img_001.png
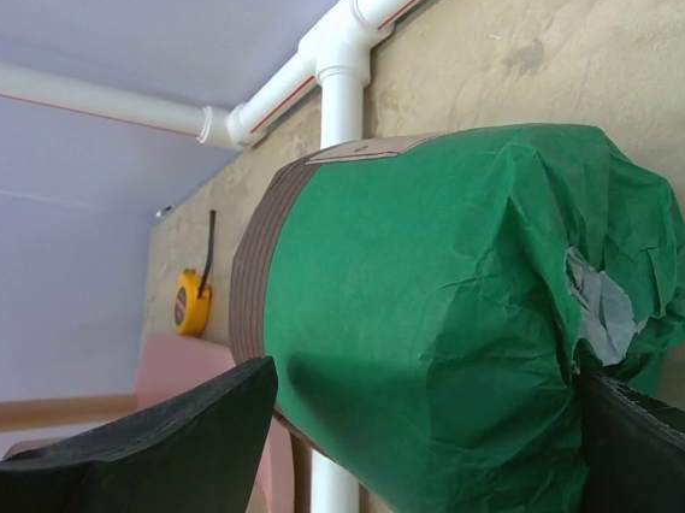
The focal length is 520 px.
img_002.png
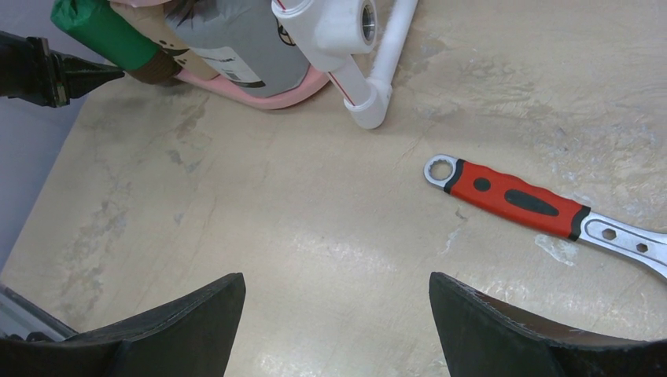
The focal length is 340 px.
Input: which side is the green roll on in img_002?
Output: Left
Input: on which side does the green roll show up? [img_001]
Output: Right
